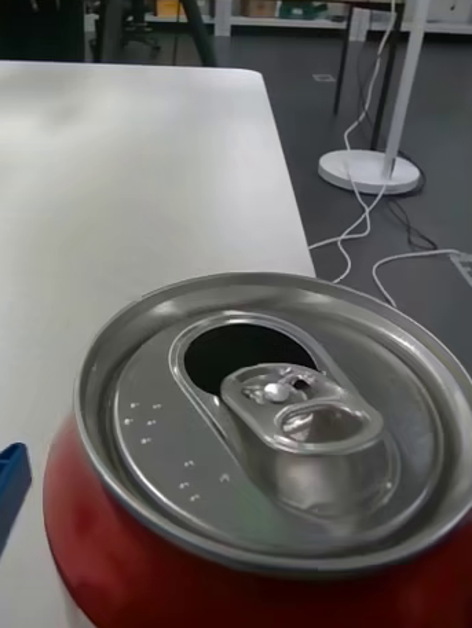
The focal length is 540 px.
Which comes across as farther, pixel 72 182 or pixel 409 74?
pixel 409 74

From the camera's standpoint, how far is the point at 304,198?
2.339 meters

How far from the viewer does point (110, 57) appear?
119.2cm

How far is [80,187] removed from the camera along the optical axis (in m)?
0.437

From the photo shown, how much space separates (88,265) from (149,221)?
7.4 centimetres

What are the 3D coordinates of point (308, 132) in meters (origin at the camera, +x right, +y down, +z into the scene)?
(0.412, -1.033, 3.075)

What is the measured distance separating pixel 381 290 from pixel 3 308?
1556 mm

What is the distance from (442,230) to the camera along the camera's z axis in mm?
2082

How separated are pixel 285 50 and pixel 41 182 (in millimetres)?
5211

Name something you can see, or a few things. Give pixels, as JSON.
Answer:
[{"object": "can", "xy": [277, 480]}]

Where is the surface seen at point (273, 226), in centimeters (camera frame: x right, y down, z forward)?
(2.7, -6.4, 39.6)

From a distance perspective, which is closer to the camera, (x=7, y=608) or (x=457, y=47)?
(x=7, y=608)

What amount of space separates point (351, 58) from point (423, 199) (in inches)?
102.51

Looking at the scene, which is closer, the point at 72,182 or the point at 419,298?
the point at 72,182

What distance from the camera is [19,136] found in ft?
1.763

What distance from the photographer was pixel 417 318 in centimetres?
161.2

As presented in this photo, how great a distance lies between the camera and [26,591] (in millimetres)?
169

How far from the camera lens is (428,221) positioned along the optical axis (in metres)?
2.137
